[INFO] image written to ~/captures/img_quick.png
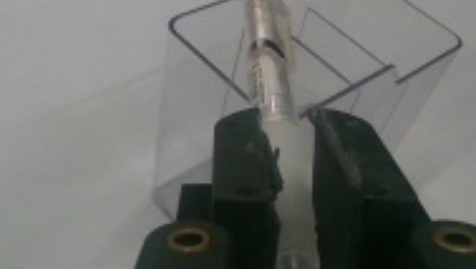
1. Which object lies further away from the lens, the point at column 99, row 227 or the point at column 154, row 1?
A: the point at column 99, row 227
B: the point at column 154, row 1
B
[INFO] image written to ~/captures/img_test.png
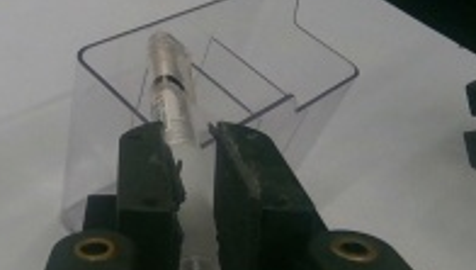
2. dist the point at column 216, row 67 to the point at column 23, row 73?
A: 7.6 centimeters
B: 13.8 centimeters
B
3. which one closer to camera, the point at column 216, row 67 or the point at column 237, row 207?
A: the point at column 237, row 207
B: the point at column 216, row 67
A
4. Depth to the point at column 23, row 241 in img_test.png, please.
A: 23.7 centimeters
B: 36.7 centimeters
A
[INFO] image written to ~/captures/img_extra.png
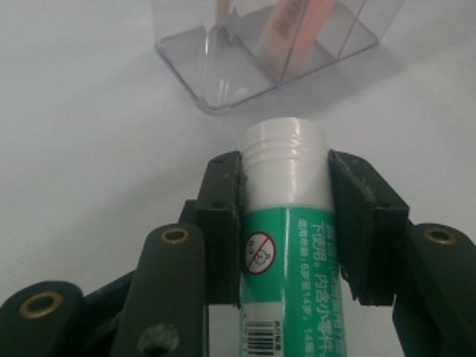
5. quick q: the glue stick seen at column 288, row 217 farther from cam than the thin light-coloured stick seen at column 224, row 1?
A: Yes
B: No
B
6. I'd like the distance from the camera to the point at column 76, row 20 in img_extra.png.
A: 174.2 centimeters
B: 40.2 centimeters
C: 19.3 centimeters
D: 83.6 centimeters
C
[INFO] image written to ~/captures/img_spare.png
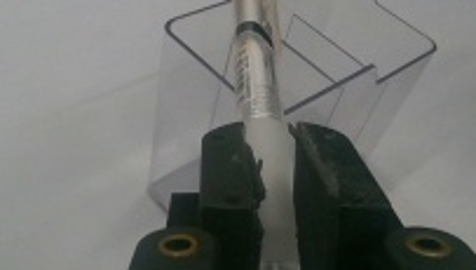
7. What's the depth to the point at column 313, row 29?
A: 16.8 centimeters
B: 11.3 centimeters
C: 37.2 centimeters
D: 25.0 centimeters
D
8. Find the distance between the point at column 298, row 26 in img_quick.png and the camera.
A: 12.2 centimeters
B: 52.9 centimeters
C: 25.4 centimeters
C
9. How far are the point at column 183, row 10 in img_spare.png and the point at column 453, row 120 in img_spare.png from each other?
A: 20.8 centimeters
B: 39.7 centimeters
A
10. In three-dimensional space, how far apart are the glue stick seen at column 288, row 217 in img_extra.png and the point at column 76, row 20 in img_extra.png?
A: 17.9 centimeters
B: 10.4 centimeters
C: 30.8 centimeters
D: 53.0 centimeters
A
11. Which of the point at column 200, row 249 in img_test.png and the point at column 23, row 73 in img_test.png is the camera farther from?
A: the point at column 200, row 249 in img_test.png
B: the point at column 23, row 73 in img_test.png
B
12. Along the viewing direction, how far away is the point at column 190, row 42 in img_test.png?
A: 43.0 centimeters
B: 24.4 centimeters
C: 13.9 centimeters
B
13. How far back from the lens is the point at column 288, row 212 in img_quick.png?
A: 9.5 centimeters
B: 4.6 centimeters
A
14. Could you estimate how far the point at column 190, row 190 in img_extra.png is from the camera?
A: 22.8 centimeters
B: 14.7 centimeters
B
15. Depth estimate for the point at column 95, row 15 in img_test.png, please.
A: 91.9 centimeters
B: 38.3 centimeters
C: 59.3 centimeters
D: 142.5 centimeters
B
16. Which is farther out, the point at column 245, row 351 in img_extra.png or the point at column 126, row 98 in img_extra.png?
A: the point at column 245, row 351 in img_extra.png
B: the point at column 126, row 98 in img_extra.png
B
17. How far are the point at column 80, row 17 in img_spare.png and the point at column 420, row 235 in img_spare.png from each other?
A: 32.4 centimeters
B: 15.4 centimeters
A
